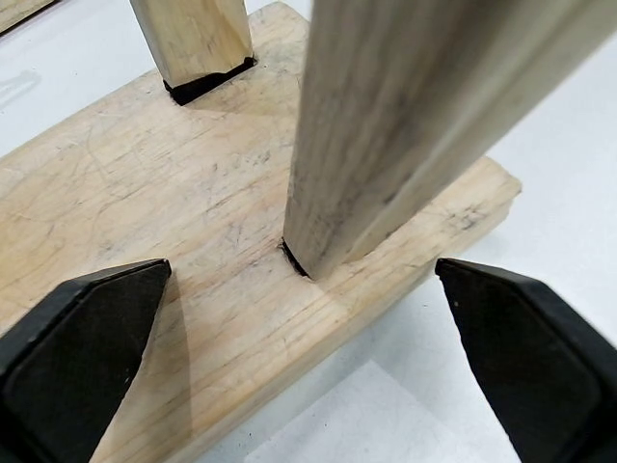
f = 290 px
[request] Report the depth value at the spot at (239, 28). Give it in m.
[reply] The camera is 0.132 m from the spot at (239, 28).
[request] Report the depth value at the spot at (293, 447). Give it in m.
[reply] The camera is 0.098 m from the spot at (293, 447).
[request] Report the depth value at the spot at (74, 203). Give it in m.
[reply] The camera is 0.117 m from the spot at (74, 203).
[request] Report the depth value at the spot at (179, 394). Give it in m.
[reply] The camera is 0.085 m from the spot at (179, 394).
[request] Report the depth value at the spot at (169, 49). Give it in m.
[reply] The camera is 0.122 m from the spot at (169, 49).
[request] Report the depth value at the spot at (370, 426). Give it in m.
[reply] The camera is 0.097 m from the spot at (370, 426).
